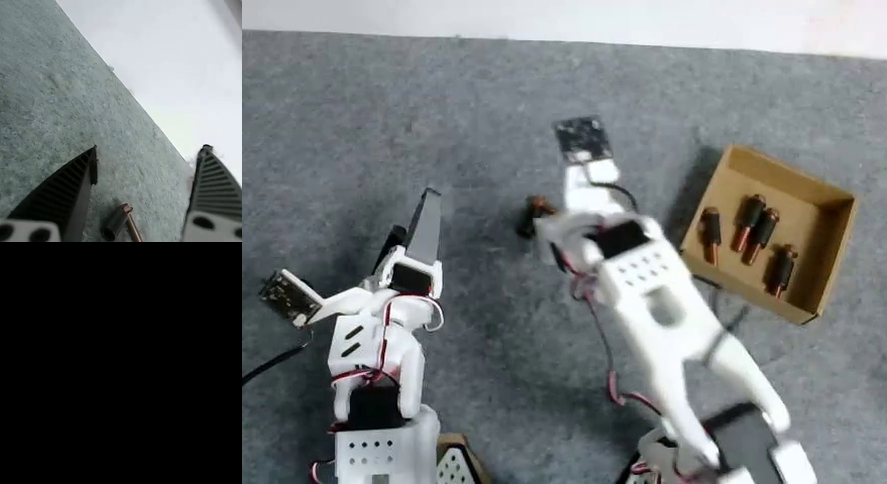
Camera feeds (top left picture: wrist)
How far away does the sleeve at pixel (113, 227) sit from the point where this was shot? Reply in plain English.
About 240 mm.
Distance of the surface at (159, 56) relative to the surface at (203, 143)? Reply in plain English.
roughly 220 mm
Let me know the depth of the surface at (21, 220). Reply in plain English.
75 mm or so.
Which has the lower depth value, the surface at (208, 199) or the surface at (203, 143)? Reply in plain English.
The surface at (208, 199) is closest.
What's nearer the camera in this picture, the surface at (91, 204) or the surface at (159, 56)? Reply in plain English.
That would be the surface at (91, 204).
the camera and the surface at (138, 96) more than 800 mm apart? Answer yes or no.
no
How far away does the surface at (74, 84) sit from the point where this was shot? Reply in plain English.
About 340 mm.
